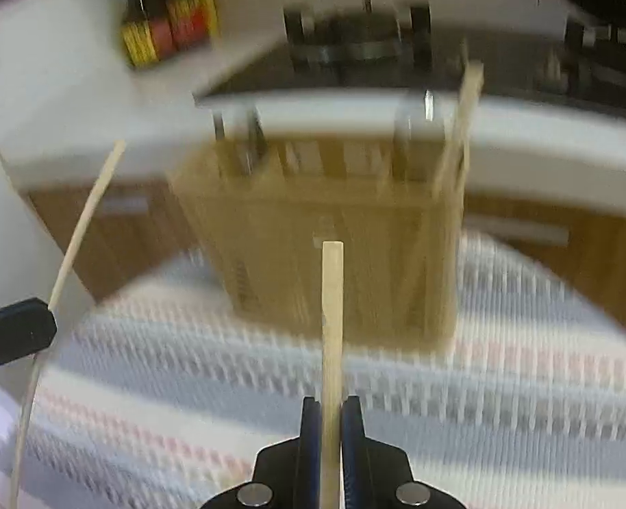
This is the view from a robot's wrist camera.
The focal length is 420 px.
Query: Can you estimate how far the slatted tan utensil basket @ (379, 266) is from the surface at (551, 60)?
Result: Straight line: 331 millimeters.
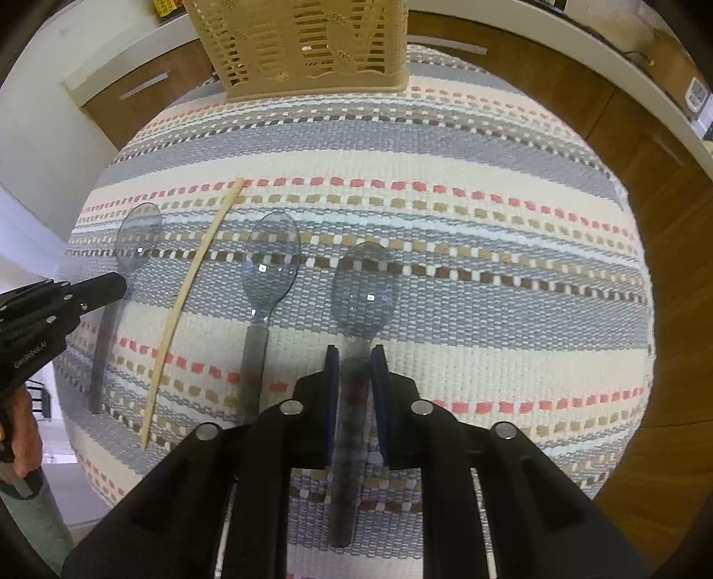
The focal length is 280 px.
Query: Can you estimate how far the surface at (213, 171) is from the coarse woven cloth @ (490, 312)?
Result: Straight line: 215 millimeters.
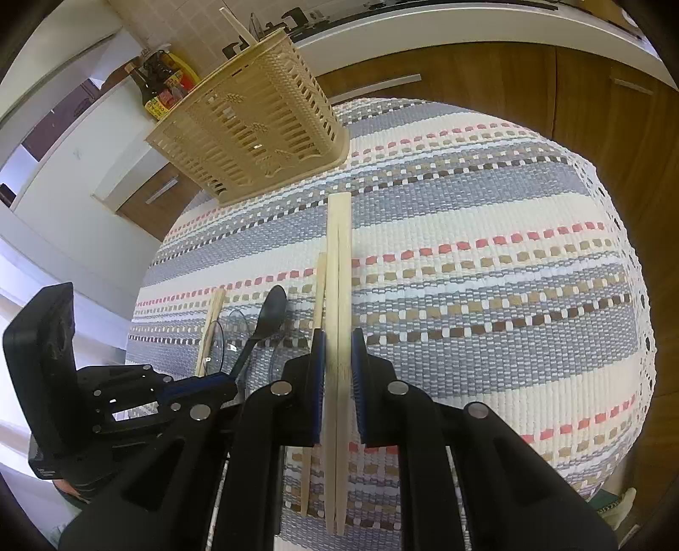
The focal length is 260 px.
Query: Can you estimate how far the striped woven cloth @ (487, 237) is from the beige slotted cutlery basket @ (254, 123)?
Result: Straight line: 210 millimeters.
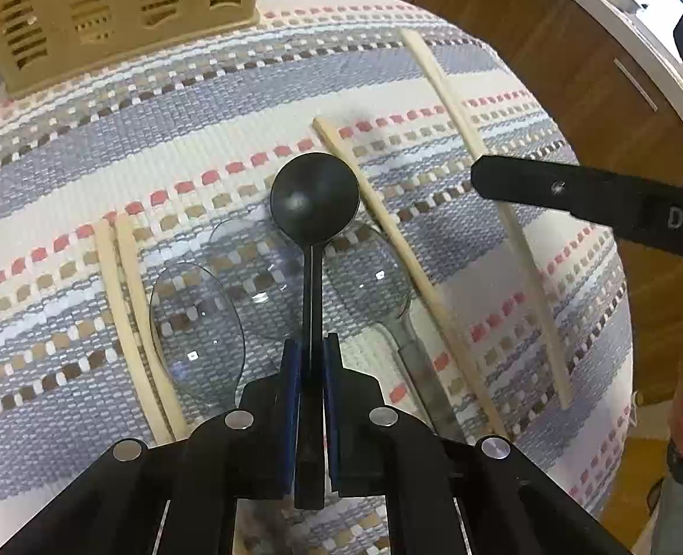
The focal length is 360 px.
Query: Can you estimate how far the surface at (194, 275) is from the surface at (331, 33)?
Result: Straight line: 198 millimeters.
